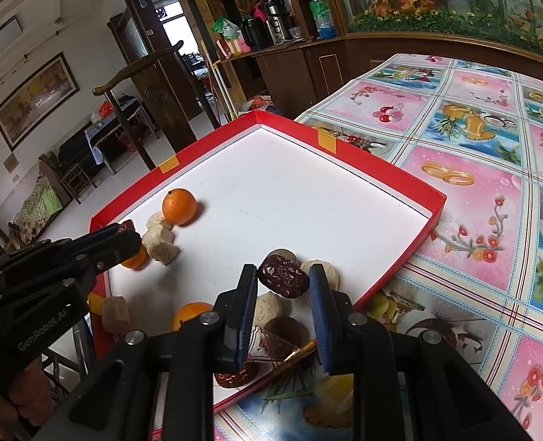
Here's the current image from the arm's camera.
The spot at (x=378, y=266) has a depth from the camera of 0.148 metres.
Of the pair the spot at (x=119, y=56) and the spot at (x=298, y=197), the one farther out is the spot at (x=119, y=56).
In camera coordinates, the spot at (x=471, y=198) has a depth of 0.156 metres.
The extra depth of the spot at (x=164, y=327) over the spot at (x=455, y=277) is 0.037 metres.
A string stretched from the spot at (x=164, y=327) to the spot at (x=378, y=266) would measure 0.157 metres.
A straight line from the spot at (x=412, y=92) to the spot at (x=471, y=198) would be 0.238 metres long.
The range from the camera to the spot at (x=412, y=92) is 0.302 metres.
